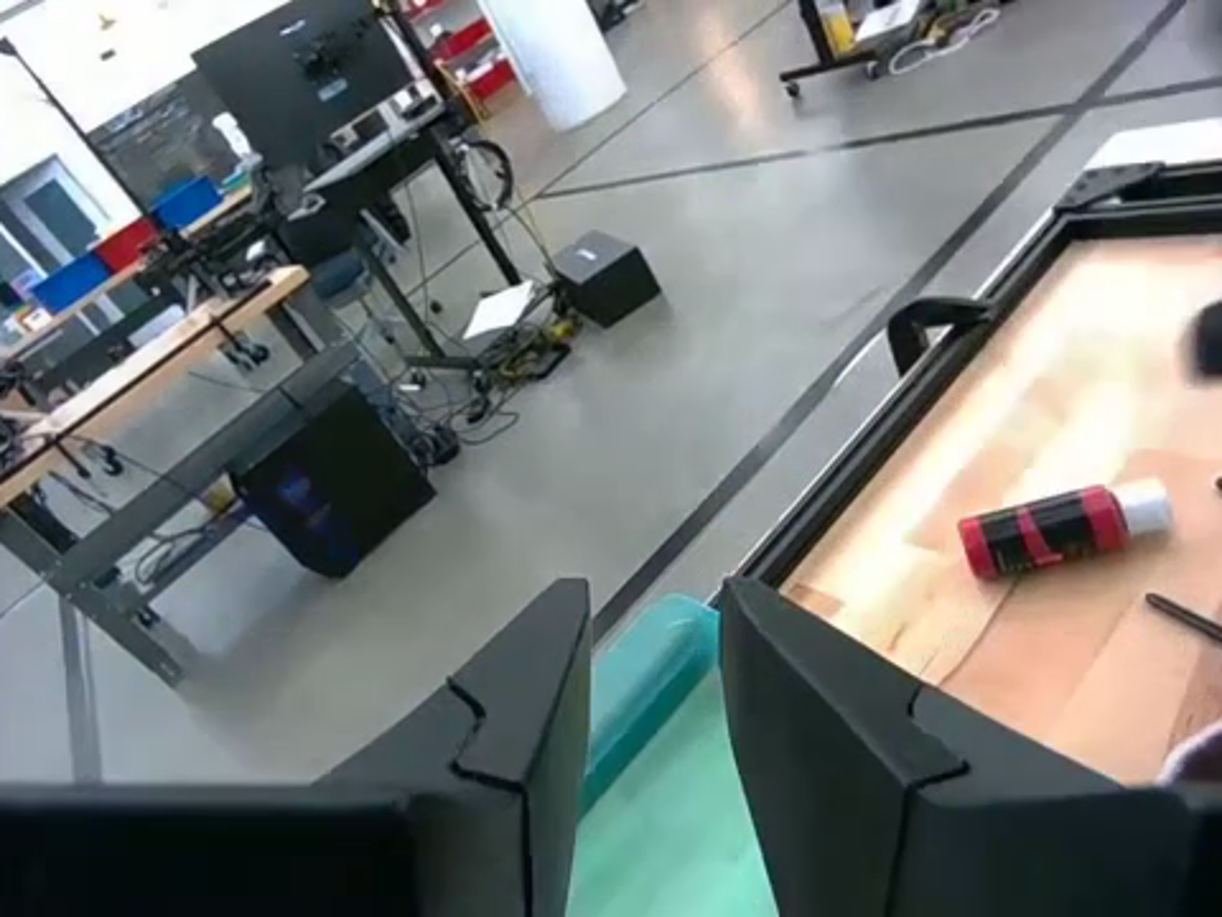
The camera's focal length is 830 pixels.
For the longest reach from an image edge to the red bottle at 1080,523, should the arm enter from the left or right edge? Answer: left
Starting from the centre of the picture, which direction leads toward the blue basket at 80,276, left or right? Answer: left
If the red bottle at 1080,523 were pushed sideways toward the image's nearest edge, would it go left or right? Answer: right
